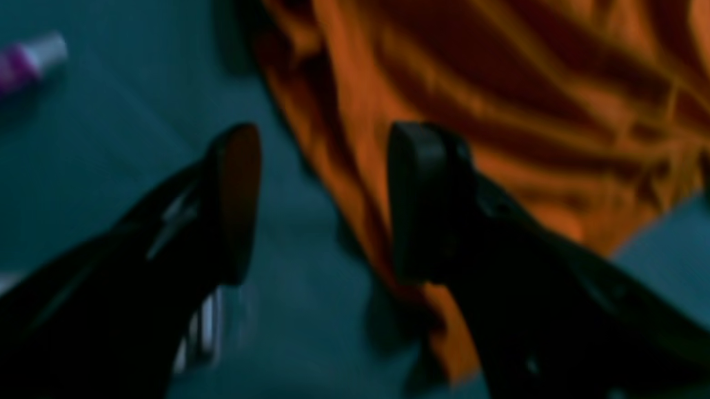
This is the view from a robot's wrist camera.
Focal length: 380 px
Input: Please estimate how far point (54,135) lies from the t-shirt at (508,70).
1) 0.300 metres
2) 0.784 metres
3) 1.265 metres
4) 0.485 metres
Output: 1)
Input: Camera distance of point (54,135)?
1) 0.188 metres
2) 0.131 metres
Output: 1)
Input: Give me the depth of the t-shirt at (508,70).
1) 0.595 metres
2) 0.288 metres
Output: 2)
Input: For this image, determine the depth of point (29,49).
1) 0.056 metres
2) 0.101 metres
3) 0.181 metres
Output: 3)
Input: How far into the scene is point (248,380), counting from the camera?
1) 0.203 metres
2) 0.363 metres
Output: 1)
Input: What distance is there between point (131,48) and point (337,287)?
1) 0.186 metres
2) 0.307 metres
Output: 1)
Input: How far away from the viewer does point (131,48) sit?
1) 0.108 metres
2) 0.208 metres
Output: 2)
